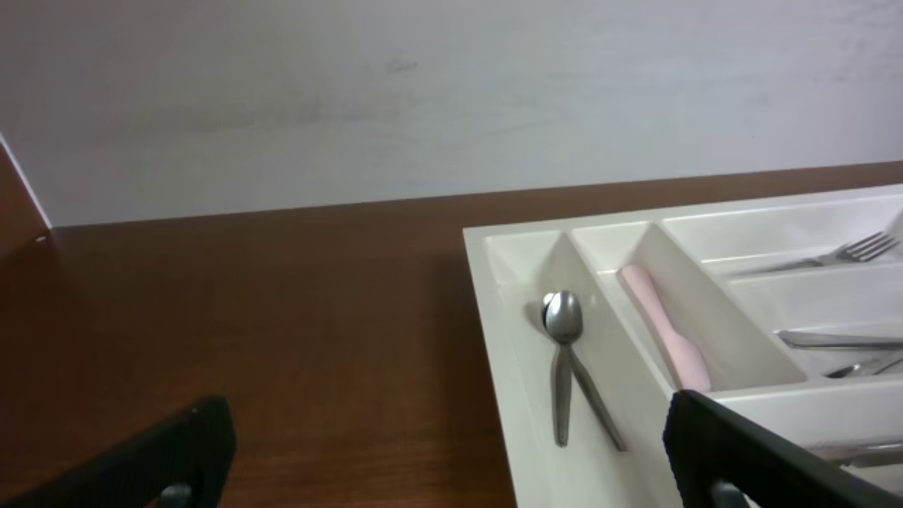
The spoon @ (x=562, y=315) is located 10.9in from the end effector's fingertips.
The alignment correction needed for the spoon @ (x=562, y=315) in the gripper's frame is 3.4in right and 5.0in down.
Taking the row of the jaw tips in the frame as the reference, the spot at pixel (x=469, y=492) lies below it.
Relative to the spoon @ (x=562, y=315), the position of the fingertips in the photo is lower.
